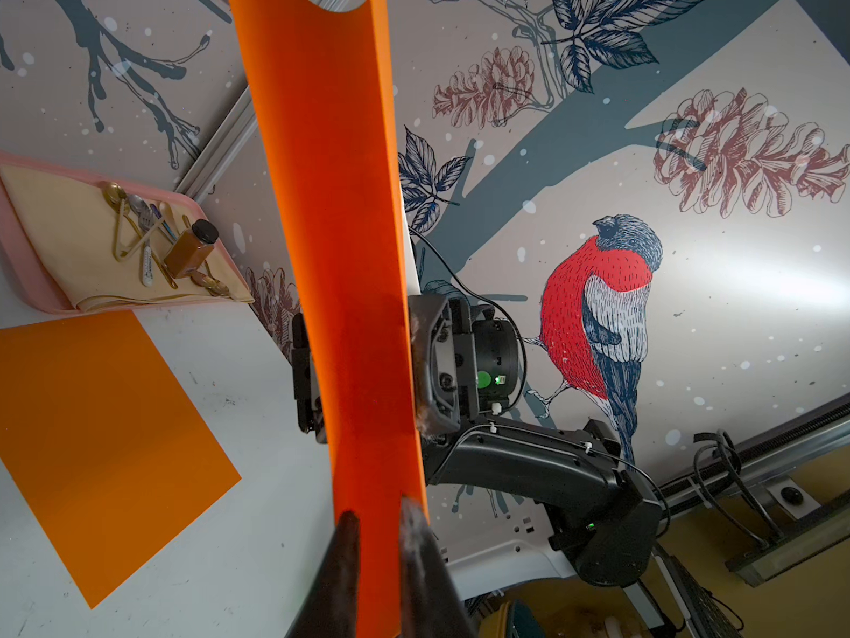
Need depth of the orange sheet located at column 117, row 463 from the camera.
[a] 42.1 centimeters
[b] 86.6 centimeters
a

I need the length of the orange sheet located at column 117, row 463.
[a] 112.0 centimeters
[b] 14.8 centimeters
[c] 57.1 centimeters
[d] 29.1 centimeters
d

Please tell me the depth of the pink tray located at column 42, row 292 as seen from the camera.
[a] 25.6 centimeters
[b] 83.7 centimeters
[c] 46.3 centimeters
c

